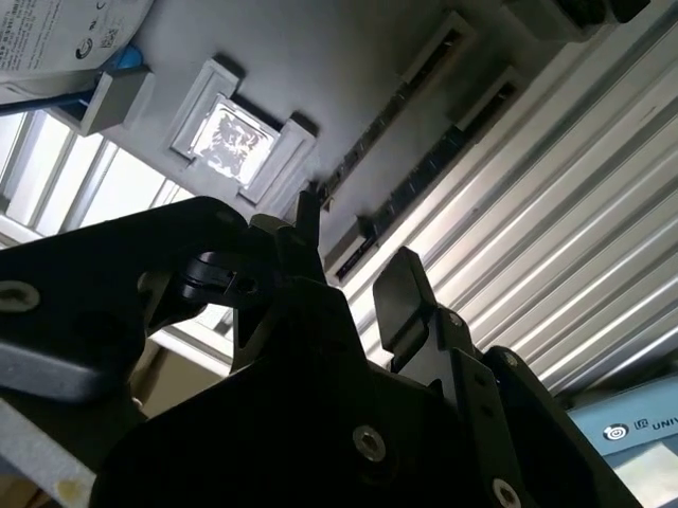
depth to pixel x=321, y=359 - 3.0 in
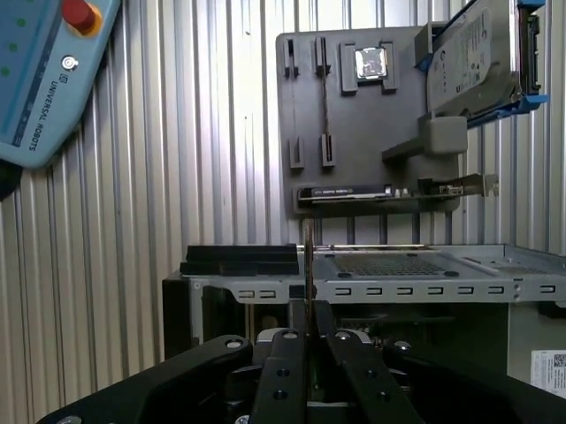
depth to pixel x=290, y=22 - 15.9 in
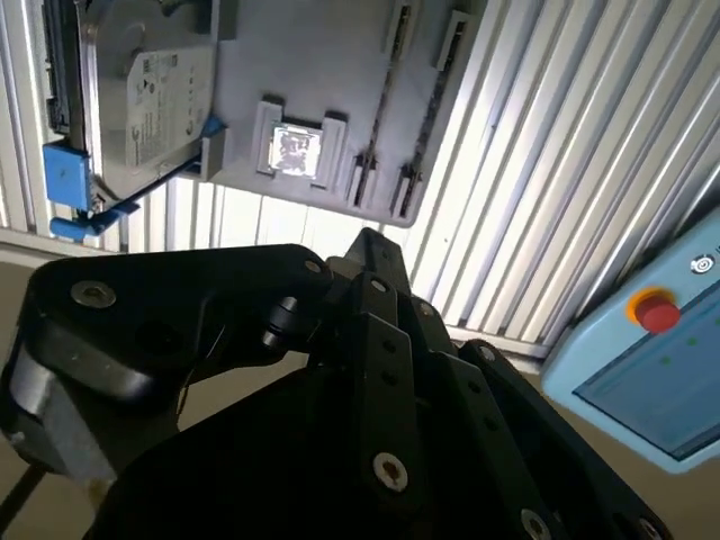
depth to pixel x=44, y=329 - 2.6 in
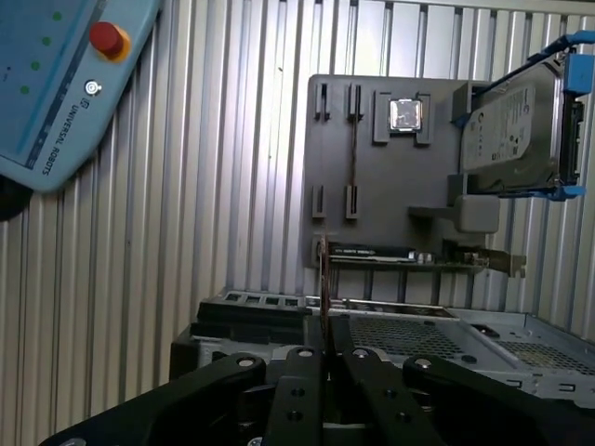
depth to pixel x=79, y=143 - 15.0 in
